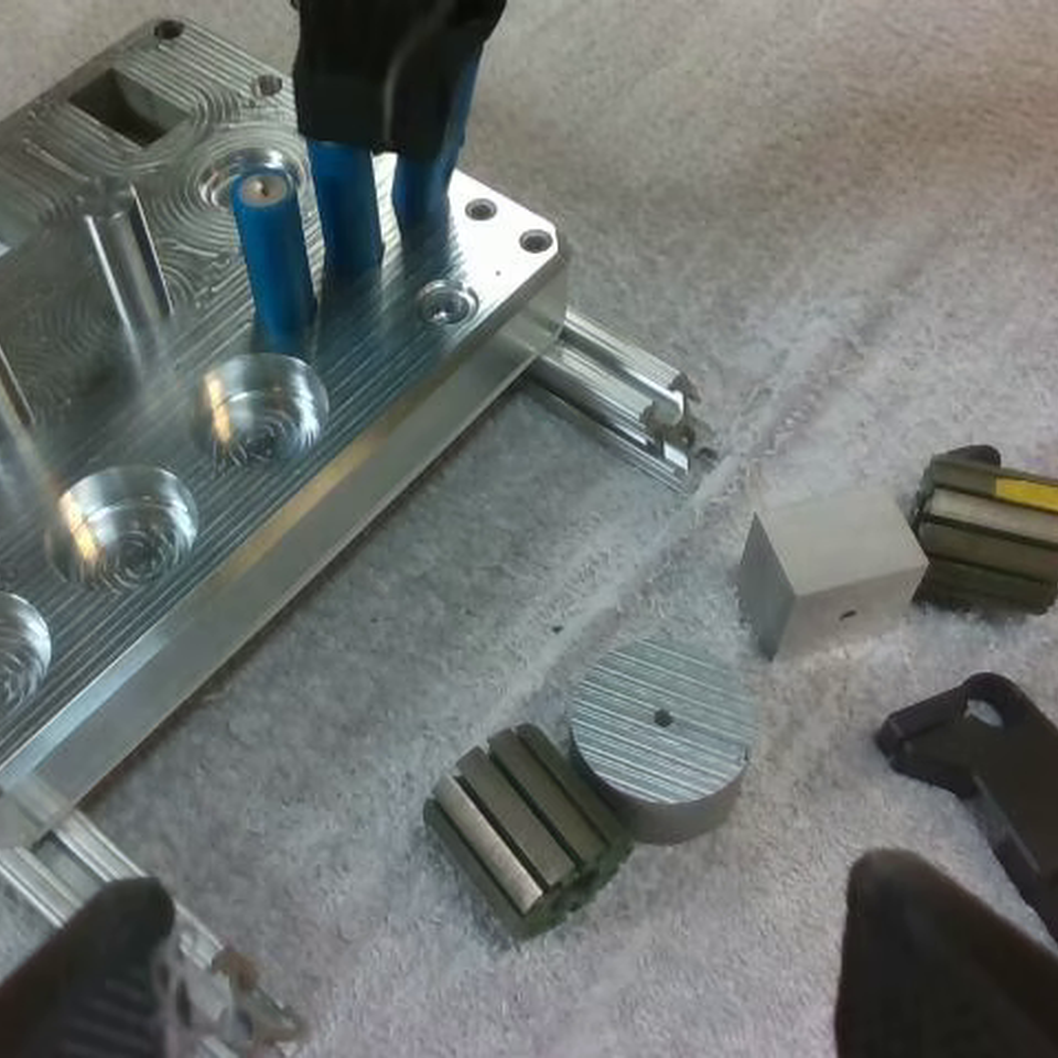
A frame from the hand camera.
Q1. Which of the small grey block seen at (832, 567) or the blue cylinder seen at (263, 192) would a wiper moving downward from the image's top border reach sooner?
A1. The blue cylinder.

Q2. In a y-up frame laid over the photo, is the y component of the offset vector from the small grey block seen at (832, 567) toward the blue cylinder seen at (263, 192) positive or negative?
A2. Positive.

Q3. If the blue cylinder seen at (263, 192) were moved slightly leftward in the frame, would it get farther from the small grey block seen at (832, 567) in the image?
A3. Yes.

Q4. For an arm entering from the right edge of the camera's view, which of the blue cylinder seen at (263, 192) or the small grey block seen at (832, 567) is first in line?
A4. The small grey block.

